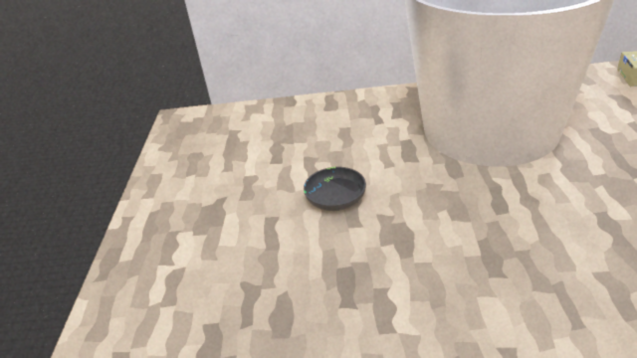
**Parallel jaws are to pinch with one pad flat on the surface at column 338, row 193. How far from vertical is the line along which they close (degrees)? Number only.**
0

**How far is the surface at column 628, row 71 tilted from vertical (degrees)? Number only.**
0

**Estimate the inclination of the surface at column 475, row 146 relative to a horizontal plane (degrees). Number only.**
82

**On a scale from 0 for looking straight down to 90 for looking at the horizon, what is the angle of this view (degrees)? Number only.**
53

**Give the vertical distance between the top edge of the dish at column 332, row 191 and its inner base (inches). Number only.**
0.5

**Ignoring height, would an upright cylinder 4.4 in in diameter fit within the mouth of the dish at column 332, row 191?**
No.

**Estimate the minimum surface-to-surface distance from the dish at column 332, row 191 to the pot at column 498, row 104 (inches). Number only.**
4.3

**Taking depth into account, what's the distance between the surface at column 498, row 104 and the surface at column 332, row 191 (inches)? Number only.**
7.9

